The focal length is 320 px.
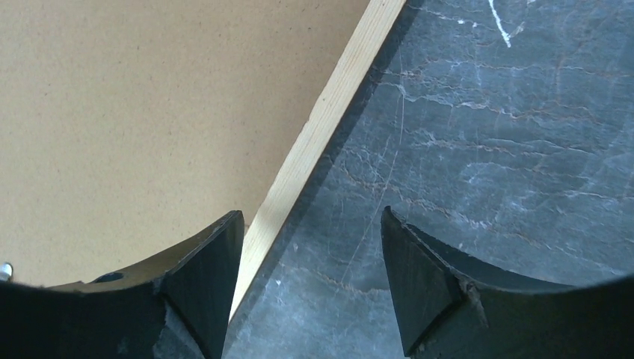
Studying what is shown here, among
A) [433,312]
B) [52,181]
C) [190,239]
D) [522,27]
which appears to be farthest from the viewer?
[52,181]

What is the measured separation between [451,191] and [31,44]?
0.248 m

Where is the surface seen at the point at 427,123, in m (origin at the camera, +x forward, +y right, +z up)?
(0.173, 0.060, 0.031)

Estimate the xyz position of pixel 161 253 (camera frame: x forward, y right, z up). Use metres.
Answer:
(0.094, -0.045, -0.021)

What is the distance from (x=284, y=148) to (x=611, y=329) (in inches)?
5.85

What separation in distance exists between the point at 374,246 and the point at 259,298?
77 mm

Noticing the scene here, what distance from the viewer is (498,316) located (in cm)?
5.4

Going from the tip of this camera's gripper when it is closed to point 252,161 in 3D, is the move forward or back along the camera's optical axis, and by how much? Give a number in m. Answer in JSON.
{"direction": "forward", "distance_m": 0.026}

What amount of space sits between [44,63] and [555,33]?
27.5 centimetres

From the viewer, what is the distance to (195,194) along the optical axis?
18.1 centimetres

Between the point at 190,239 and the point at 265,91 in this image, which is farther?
the point at 265,91

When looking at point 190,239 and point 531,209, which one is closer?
point 190,239

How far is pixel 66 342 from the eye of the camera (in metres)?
0.048

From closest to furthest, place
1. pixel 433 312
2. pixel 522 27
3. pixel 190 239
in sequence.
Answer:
pixel 433 312, pixel 190 239, pixel 522 27

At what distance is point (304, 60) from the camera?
16.6cm

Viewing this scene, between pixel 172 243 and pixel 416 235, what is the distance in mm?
141

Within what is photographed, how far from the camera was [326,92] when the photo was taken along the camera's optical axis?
0.519ft

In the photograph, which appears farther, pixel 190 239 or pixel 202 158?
pixel 202 158

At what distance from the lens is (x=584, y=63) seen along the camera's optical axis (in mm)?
162

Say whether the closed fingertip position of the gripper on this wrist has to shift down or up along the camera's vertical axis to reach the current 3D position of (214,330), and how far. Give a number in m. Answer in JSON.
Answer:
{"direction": "down", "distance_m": 0.032}

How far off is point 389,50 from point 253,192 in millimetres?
106

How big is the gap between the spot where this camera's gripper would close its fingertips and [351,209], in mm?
40

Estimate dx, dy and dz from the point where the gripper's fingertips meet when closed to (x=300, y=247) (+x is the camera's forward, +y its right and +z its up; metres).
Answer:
(0.039, -0.007, -0.022)

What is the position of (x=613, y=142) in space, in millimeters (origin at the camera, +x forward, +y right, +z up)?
(165, 154, 20)

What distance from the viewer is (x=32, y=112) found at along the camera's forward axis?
0.185m

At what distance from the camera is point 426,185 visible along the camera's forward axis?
17.7 centimetres

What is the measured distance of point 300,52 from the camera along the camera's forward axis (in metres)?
0.166
